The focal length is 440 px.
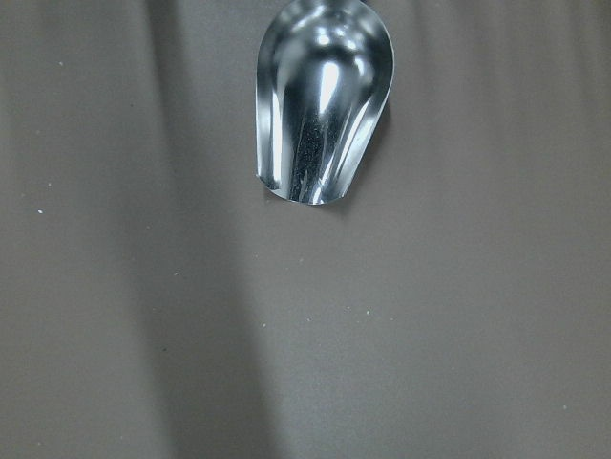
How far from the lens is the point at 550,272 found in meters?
0.352

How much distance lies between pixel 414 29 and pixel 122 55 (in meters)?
0.230

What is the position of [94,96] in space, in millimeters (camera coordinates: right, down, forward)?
(-167, -104, 347)

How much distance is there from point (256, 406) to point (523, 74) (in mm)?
338

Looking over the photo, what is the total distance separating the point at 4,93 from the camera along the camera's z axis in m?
0.348

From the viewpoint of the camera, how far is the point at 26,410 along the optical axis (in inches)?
14.06

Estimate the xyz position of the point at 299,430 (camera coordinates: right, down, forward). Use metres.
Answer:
(-0.006, 0.164, 0.357)

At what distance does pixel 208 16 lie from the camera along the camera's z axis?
13.57 inches

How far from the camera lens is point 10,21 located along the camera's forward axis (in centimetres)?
34.6

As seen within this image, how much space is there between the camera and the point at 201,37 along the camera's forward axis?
13.59 inches

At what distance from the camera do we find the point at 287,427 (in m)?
0.357

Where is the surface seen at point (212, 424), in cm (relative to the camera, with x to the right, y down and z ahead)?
(-7.6, 15.8, 35.7)

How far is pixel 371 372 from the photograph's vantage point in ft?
1.165

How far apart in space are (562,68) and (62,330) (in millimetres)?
448

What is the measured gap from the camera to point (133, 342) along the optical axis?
0.355m

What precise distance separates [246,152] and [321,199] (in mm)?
70

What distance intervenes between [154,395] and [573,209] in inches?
14.42

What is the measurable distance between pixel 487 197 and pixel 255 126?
0.191 metres
